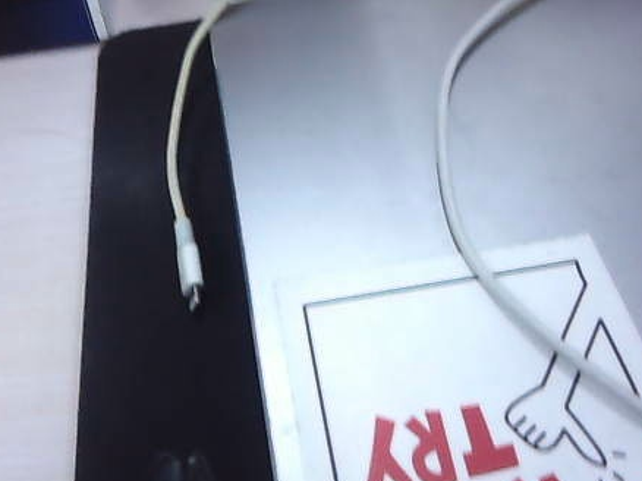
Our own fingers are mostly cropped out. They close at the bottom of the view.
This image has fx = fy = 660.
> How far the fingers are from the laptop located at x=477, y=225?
roughly 13.1cm
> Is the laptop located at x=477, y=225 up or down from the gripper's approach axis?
down
